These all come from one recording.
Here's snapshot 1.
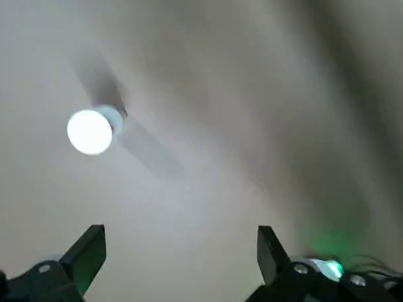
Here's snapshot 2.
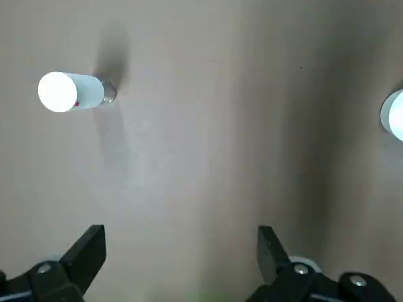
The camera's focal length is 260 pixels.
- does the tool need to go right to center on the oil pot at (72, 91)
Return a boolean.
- False
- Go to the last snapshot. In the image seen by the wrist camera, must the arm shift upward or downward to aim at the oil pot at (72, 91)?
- Shift up.
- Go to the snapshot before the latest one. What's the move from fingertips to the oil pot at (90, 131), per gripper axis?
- 14.3 centimetres left, 4.3 centimetres up and 20.8 centimetres forward to get there.
